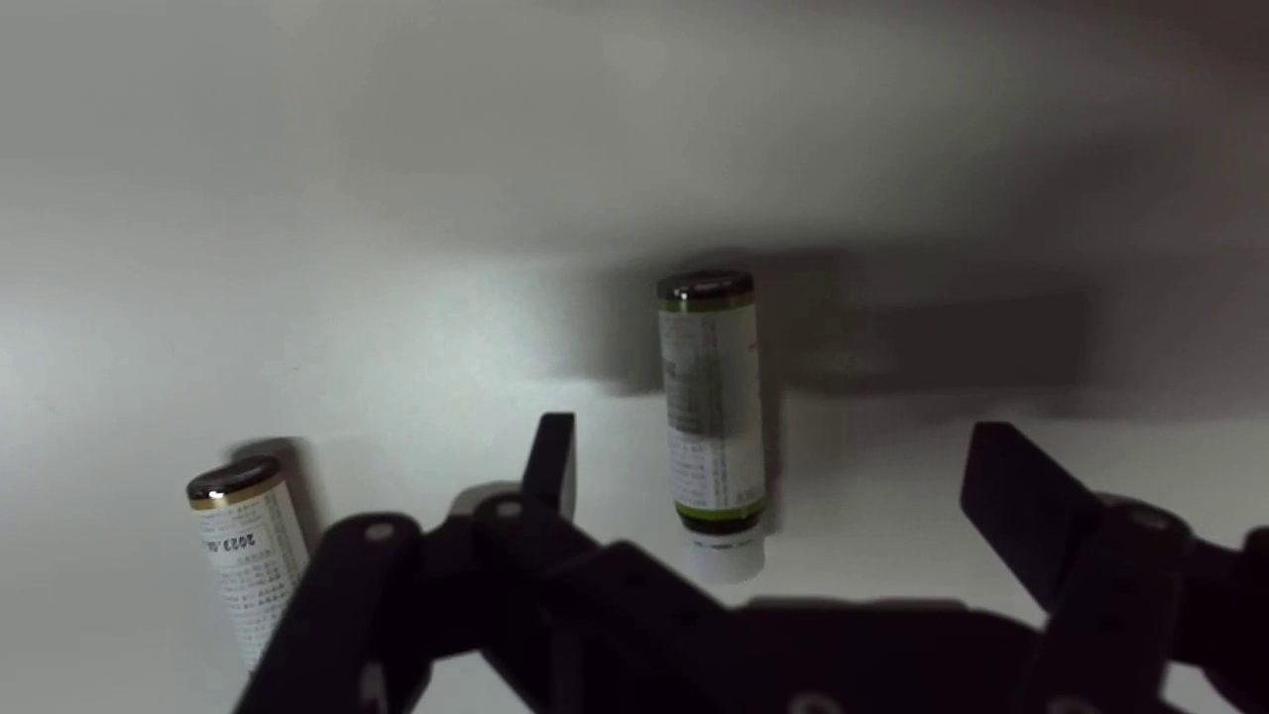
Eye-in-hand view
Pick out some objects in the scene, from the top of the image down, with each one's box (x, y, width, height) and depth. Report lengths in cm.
1. small cylindrical bottle: [657, 270, 108, 312]; 16.9 cm
2. small cylindrical bottle: [186, 456, 122, 213]; 20.1 cm

